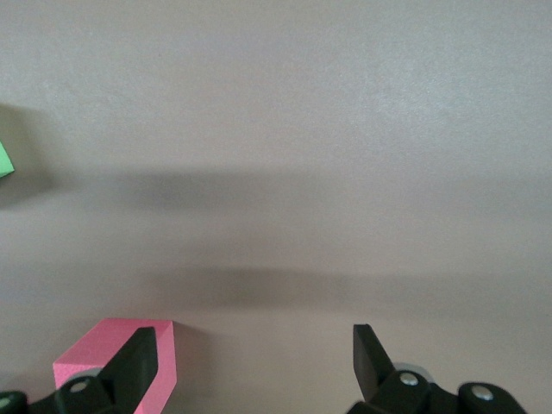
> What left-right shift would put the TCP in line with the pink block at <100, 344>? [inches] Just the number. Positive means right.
-4.7
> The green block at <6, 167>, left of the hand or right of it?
left
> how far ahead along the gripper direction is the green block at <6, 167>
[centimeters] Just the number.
10.0
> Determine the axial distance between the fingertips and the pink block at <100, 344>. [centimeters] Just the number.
7.7
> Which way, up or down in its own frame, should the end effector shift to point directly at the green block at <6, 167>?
up
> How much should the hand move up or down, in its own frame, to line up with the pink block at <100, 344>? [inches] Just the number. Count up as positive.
-2.0
